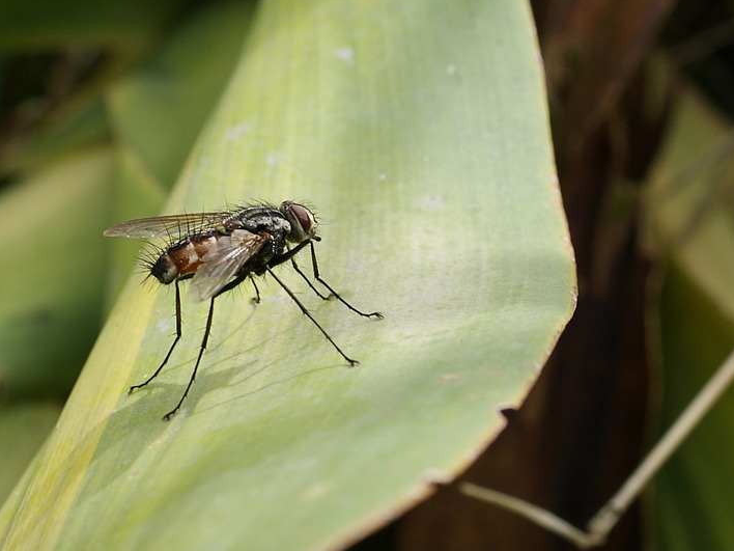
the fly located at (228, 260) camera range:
75 mm.
